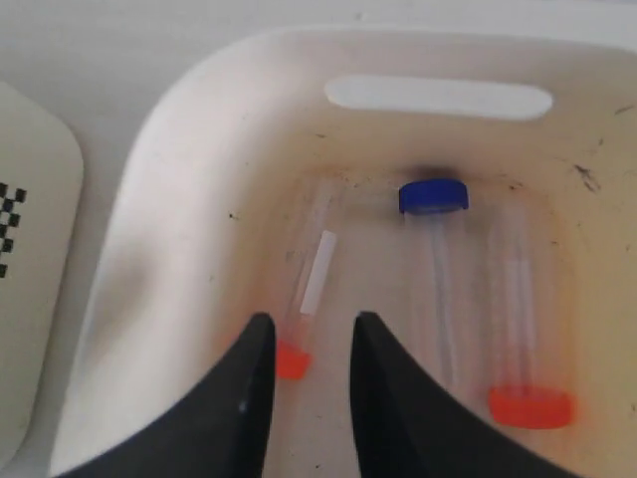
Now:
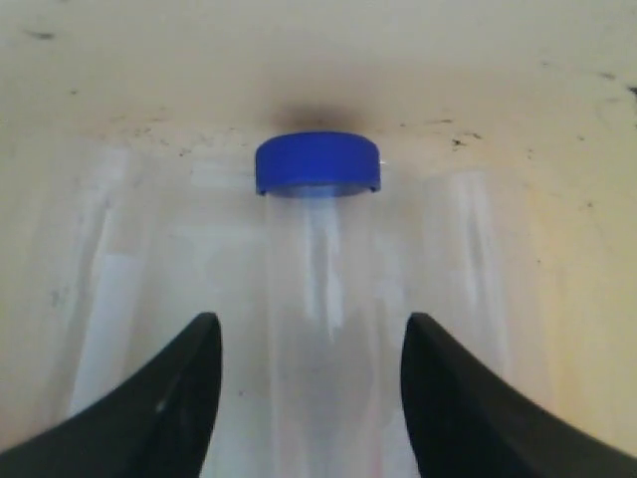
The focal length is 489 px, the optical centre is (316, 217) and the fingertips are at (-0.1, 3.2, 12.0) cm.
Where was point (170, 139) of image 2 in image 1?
[350, 178]
